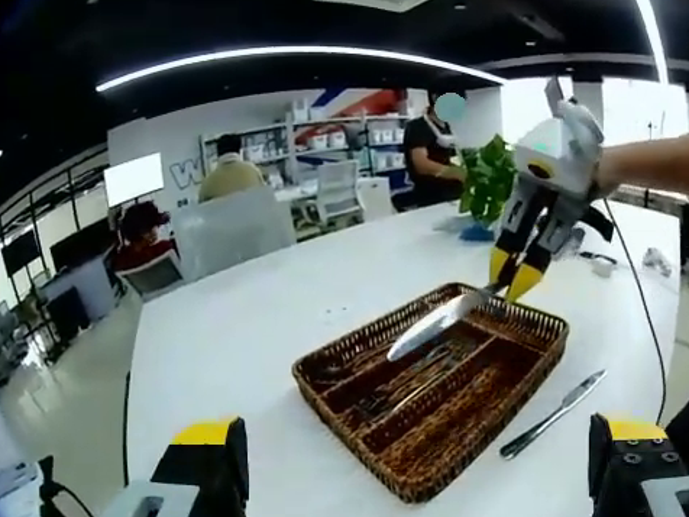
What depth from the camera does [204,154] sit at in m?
4.282

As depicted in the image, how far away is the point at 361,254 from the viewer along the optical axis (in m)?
0.958

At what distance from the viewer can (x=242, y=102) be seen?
4375mm

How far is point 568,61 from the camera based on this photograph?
3.307 m

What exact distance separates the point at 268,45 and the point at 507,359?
4.374 metres

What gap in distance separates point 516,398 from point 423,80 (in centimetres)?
621.7

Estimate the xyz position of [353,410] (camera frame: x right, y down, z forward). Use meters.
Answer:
(0.006, 0.197, 0.366)

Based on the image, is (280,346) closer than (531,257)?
No

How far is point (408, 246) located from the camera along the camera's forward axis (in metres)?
0.949

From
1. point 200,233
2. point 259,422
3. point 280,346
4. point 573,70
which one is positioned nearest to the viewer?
point 259,422

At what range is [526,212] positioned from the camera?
0.264 metres

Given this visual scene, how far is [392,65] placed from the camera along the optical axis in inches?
187.50

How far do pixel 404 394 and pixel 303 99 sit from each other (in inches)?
211.24

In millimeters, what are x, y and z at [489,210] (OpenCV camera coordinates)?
(412, -146, 802)

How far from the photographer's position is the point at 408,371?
0.414 meters

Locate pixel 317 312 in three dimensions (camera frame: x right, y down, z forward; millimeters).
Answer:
(-59, 114, 652)

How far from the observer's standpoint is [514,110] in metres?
4.625

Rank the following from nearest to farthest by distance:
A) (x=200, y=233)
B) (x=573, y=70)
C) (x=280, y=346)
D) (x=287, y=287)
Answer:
(x=280, y=346), (x=287, y=287), (x=200, y=233), (x=573, y=70)

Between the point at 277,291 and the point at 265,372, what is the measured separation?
1.092ft

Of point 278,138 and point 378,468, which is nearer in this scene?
point 378,468

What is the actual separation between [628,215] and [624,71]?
4.338 meters

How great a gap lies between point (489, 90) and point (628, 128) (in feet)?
9.276

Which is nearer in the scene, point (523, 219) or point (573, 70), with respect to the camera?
point (523, 219)
